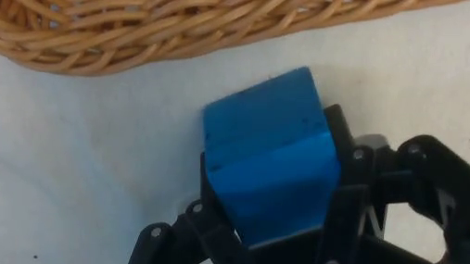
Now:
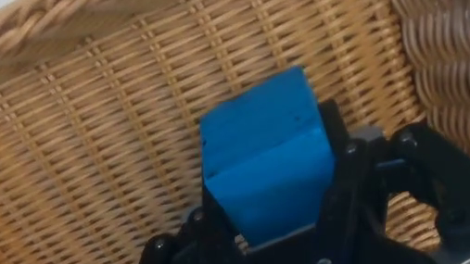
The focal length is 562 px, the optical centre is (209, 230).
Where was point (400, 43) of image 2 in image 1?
out of view
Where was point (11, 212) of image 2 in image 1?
out of view
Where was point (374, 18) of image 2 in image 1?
out of view
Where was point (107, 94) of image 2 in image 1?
out of view
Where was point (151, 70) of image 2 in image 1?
out of view
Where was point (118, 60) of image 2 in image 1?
out of view
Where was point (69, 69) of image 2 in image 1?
out of view
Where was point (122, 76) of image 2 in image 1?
out of view
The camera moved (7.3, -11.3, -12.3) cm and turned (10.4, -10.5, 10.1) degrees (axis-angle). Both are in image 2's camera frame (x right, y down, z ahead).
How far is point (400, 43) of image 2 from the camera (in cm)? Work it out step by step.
Same point in image 1: out of view, so can't triangulate
Depth ≈ 25.7 cm
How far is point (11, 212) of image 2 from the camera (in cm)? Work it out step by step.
Same point in image 1: out of view, so can't triangulate
Depth ≈ 29.9 cm
